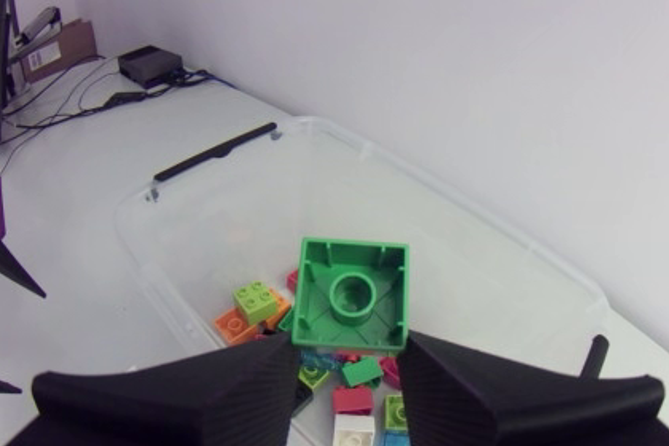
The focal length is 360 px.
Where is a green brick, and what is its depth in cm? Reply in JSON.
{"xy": [354, 293], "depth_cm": 10.6}
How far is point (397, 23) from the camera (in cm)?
42.5
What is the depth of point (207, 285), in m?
0.295
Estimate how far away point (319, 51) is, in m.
0.538
